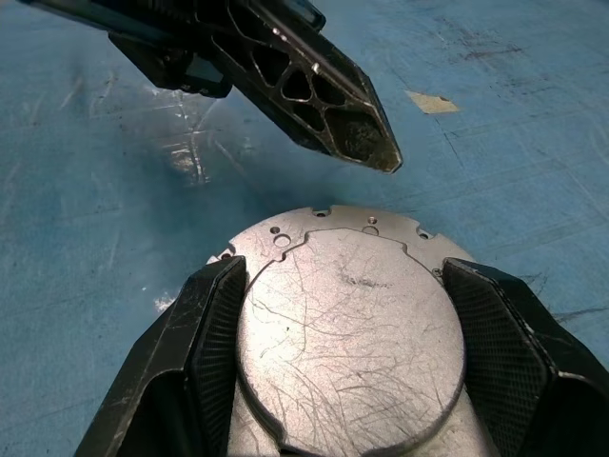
Out of the lid near x=346, y=323 and the point at x=540, y=405, closest to the camera is the point at x=540, y=405.
Looking at the point at x=343, y=121 and the point at x=561, y=266, what sits nearer the lens is the point at x=343, y=121.
Relative to the camera, the point at x=461, y=179 sits at a depth of 18.3 centimeters.
Between the point at x=591, y=328 and the point at x=596, y=78, the object deeper in the scene is the point at x=596, y=78.
In camera coordinates, the point at x=138, y=288 has a depth of 14.4 centimeters.
The Euclidean distance from the lid near x=346, y=323 to the point at x=561, y=266 measures 11.9 centimeters.
